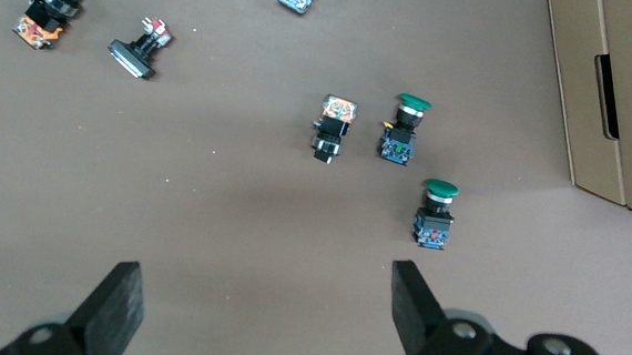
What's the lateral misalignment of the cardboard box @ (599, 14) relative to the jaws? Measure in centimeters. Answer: My estimate is 31.2 cm right.
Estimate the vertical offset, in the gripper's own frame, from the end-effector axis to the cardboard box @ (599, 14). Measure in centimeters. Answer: Shift 13.4 cm up.
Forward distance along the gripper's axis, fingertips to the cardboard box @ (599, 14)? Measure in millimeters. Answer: 268 mm in the pointing direction.
